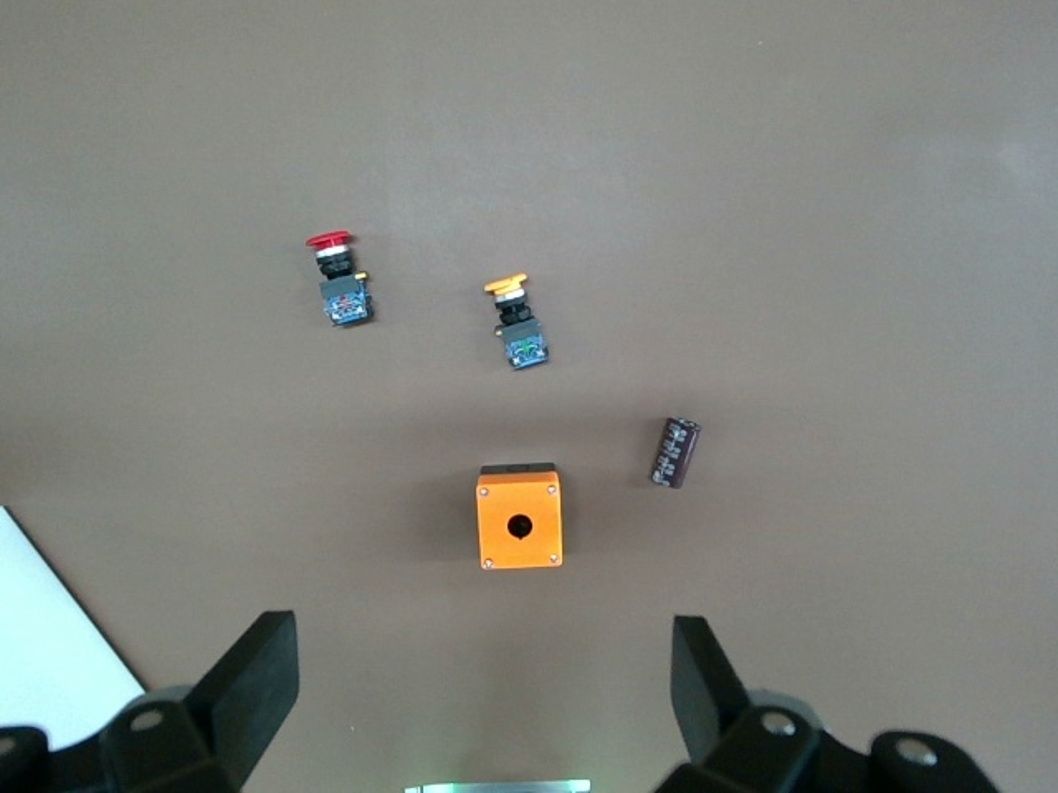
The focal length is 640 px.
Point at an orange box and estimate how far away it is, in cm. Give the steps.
Pixel: (519, 496)
Edges: (477, 518), (560, 513)
Apparent size = √((560 - 477)² + (518 - 513)²) = 83 px
Actual size ≈ 7.2 cm
Distance = focal length × actual size / apparent size = 640 × 7.2 / 83 = 55.5 cm
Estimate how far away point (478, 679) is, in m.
0.654
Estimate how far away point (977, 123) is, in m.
0.563
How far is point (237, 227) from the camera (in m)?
0.567
